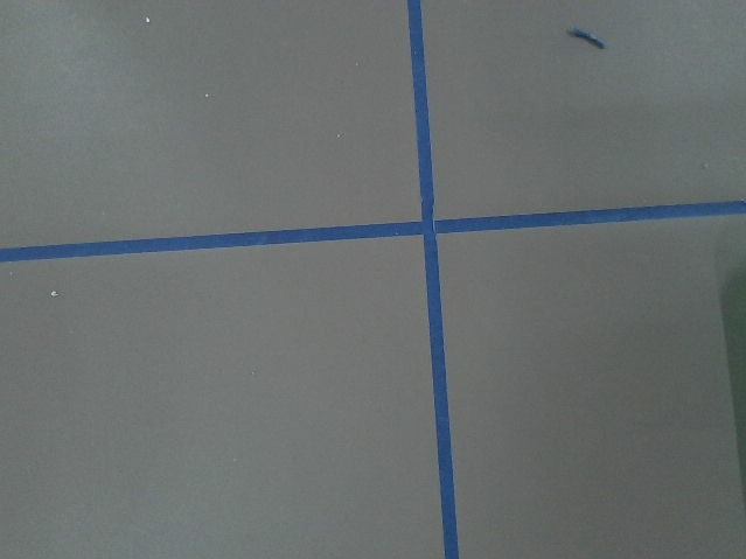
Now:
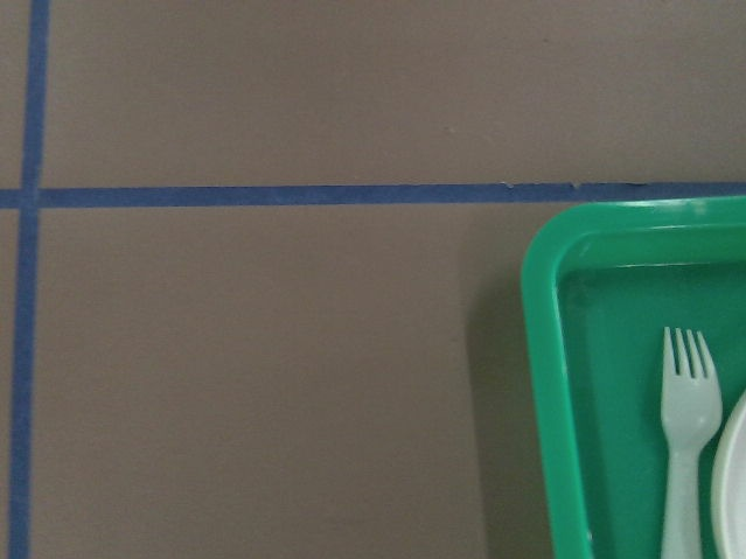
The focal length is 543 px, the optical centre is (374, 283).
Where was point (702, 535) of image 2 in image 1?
out of view
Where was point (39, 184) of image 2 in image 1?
[434, 217]
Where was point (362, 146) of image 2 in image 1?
[646, 180]
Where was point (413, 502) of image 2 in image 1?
[696, 409]
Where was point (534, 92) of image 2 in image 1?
out of view
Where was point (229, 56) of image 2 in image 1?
[550, 121]
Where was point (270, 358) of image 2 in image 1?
[597, 324]
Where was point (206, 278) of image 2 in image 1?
[550, 274]
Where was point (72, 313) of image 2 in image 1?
[467, 301]
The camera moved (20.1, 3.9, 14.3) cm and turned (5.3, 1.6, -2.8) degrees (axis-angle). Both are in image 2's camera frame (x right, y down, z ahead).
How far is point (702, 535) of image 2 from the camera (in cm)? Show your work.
Match in image 1: out of view, so can't triangulate
Depth by eye ≈ 24.2 cm
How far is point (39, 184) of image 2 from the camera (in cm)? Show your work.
Match in image 1: (434, 217)
Lens distortion: small
Without the rotation = (434, 217) rotated by (-5.3, -1.6, 2.8) degrees = (420, 270)
Disparity in x = 420 - 39 = 381 px
Pixels from centre = 420 - 374 = 46 px
Depth = (focal length · move right - pixels from centre · move ahead) / disparity = (543 · 20.1 - 46 · 14.3) / 381 = (10914.3 - 657.8) / 381 = 10256.5 / 381 = 26.9 cm
